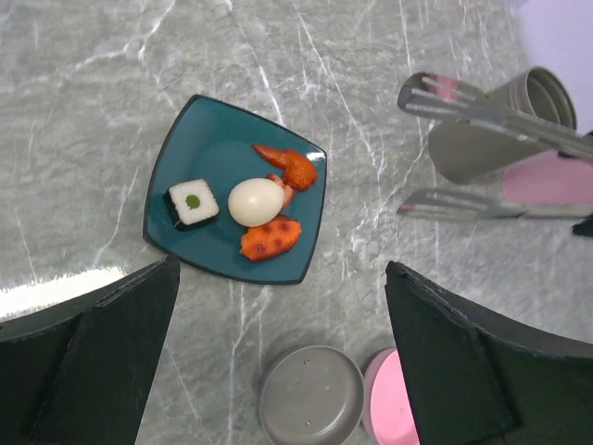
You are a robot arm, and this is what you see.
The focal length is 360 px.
From the camera's viewpoint, the farther of the spot at x=176, y=52 and the spot at x=173, y=375 is the spot at x=176, y=52.
From the camera's viewpoint, the farther of the spot at x=280, y=344 and the spot at x=441, y=408 is the spot at x=280, y=344.
From the camera's viewpoint, the farther of the spot at x=424, y=57 and the spot at x=475, y=161 is the spot at x=424, y=57.
The camera is separated from the spot at x=202, y=312 by 36.2 cm.
